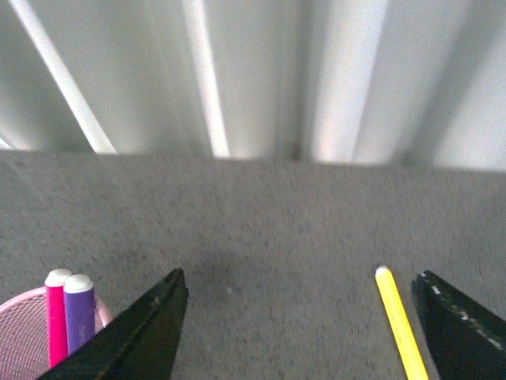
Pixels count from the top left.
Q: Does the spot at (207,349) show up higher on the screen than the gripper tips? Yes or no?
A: No.
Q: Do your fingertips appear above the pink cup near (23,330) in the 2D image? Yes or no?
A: Yes.
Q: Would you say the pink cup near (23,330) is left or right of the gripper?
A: Relative to my fingers, the pink cup near (23,330) is on my left.
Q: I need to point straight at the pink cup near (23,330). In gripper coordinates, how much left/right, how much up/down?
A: To center the pink cup near (23,330) on the tool axis, the gripper moves 0.161 m to the left and 0.101 m down.
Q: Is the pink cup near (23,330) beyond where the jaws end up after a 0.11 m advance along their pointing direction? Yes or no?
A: no
